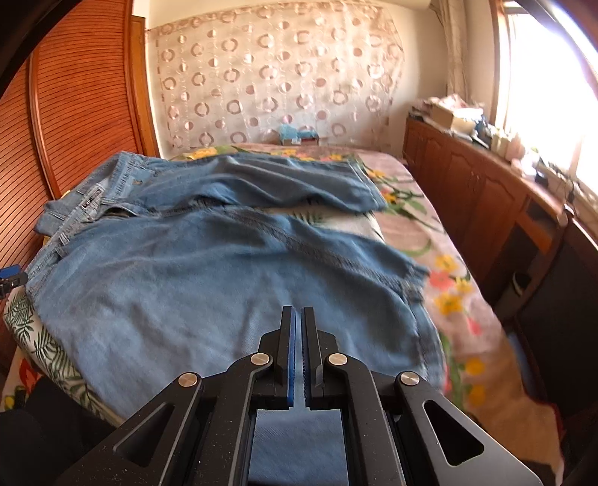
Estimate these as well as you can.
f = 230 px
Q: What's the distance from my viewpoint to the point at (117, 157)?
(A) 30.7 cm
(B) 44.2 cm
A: (B) 44.2 cm
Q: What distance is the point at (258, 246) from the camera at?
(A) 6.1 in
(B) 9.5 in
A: (B) 9.5 in
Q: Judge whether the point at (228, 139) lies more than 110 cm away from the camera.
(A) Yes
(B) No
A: (A) Yes
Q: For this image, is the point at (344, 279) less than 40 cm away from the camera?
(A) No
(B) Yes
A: (B) Yes
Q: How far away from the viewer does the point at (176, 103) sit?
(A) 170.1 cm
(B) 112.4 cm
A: (A) 170.1 cm
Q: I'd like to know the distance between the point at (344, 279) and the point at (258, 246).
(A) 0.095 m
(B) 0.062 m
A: (A) 0.095 m
